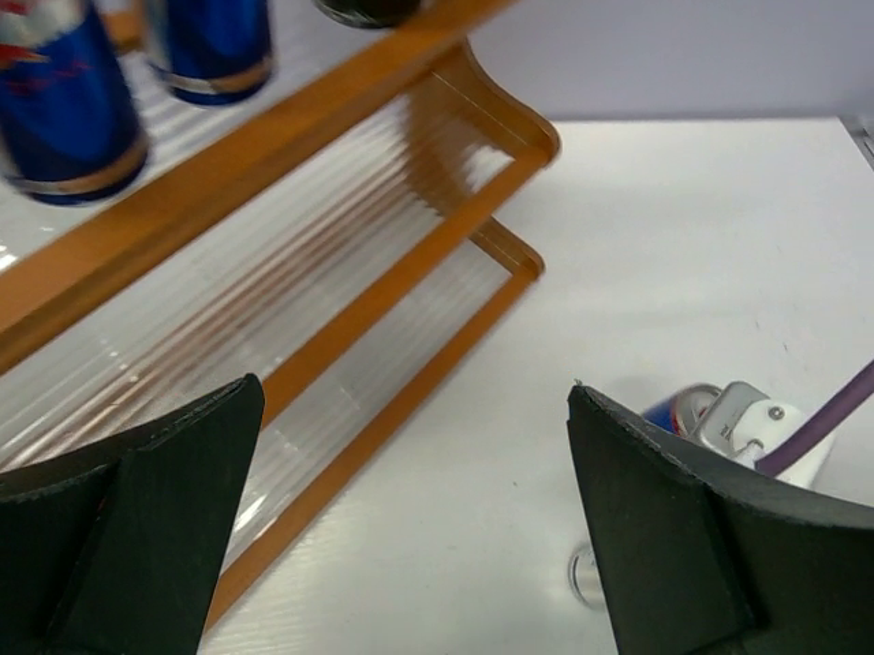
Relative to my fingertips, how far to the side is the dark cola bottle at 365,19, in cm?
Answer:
Left: 3.0 cm.
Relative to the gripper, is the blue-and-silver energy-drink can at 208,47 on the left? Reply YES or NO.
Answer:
YES.
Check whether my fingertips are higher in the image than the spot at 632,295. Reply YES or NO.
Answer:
NO.
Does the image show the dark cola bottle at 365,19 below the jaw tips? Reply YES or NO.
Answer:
NO.
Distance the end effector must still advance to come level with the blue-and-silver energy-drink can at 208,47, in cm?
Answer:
12.1 cm.
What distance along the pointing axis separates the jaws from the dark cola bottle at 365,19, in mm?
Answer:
194 mm.
